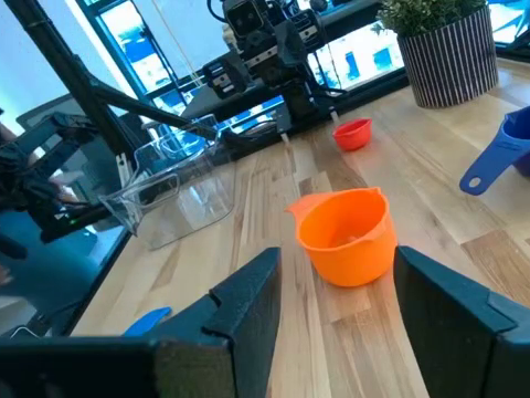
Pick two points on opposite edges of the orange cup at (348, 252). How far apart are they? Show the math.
Real size ≈ 8.8 cm
Opposite edges: (334, 193), (357, 285)
Apparent size = √((357 - 334)² + (285 - 193)²) = 95 px
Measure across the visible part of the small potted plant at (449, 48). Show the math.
Real size ≈ 12.9 cm
Opposite edges: (402, 55), (494, 42)
Apparent size = √((494 - 402)² + (55 - 42)²) = 93 px
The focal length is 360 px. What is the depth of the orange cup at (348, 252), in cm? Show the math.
Depth = focal length · real size / apparent size = 360 · 8.8 / 95 = 33.3 cm
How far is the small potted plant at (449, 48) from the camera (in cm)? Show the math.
Depth = focal length · real size / apparent size = 360 · 12.9 / 93 = 49.9 cm
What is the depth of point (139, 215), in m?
0.510
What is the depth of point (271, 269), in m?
0.086
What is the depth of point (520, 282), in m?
0.255
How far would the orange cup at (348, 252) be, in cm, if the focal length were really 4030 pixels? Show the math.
Depth = focal length · real size / apparent size = 4030 · 8.8 / 95 = 373.3 cm
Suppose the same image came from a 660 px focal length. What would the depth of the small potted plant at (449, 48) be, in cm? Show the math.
Depth = focal length · real size / apparent size = 660 · 12.9 / 93 = 91.5 cm
